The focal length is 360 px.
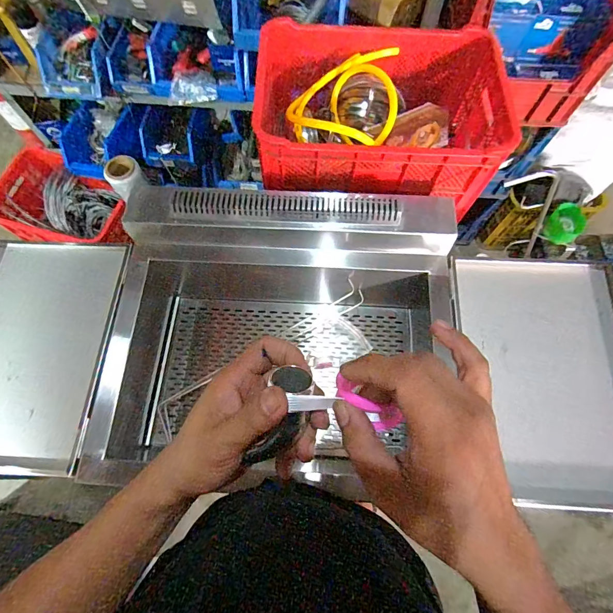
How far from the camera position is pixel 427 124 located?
78.1cm

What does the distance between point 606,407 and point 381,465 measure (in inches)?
27.45

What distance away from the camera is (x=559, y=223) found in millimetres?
1285

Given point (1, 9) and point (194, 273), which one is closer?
point (194, 273)

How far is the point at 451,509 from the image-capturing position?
0.189 m

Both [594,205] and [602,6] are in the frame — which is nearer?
[602,6]

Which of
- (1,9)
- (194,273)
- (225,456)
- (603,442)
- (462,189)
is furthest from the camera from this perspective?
(1,9)

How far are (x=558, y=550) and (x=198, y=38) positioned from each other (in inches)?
84.85

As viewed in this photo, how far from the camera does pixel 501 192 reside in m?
1.301

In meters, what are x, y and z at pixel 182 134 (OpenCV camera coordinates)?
(-0.477, -0.662, 1.381)

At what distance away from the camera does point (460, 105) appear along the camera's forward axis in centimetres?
90.8

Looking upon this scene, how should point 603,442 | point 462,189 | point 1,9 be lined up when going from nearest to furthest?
point 603,442 → point 462,189 → point 1,9

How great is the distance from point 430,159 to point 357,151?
0.489 feet

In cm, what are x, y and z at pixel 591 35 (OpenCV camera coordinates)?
(70.1, -66.6, 88.6)

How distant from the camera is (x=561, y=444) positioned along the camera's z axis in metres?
0.667

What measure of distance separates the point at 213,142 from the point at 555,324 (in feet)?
4.334

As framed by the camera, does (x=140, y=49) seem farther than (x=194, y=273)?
Yes

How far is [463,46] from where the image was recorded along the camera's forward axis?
814 mm

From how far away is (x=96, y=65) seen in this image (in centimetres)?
117.6

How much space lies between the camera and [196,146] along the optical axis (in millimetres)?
1415

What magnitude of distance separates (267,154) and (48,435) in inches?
27.13

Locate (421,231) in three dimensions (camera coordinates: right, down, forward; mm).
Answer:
(233, -151, 730)

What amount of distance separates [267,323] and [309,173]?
368mm
